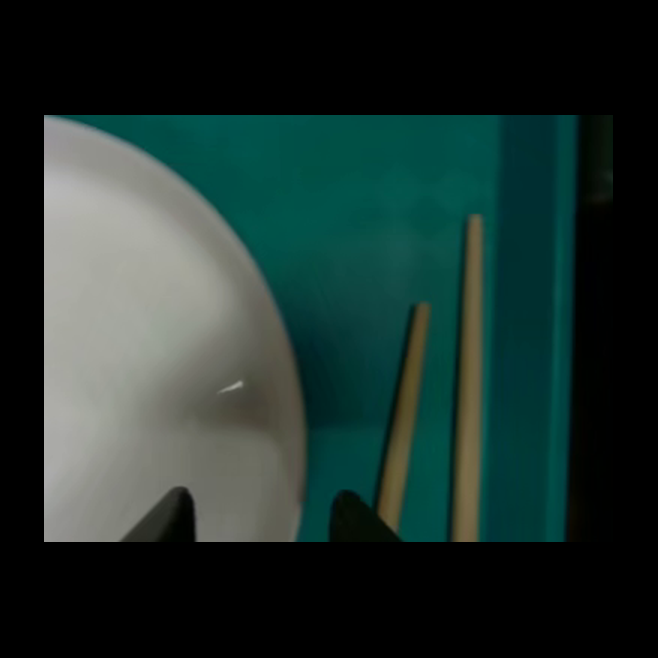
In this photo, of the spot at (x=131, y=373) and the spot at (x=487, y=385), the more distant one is the spot at (x=487, y=385).
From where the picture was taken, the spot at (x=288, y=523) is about thirteen centimetres away.
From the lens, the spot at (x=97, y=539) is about thirteen centimetres away.
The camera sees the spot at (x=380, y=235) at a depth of fifteen centimetres.
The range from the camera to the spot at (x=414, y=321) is fifteen centimetres.
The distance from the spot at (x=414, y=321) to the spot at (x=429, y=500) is five centimetres.
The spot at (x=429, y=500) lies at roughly fifteen centimetres from the camera.
